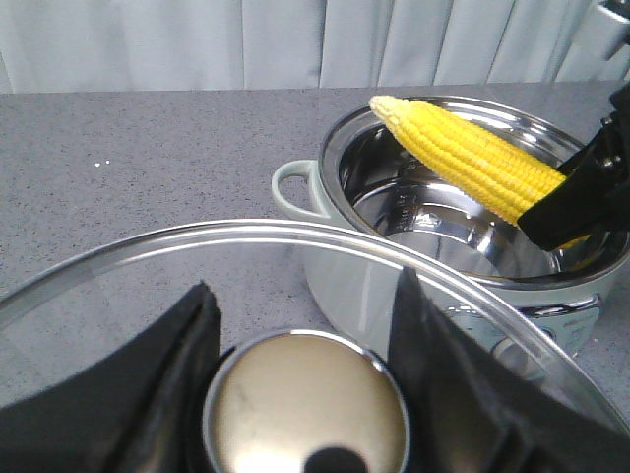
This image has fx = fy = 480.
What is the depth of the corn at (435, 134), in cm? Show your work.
Physical size ≈ 14.1 cm
Edge pixels: (376, 96), (538, 200)
Size in pixels = sqrt((538 - 376)^2 + (200 - 96)^2) = 193 px
Distance from the camera = focal length * physical size / size in pixels = 480 * 14.1 / 193 = 35.1 cm
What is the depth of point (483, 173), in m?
0.340
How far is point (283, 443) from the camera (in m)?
0.087
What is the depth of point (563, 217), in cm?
29.7
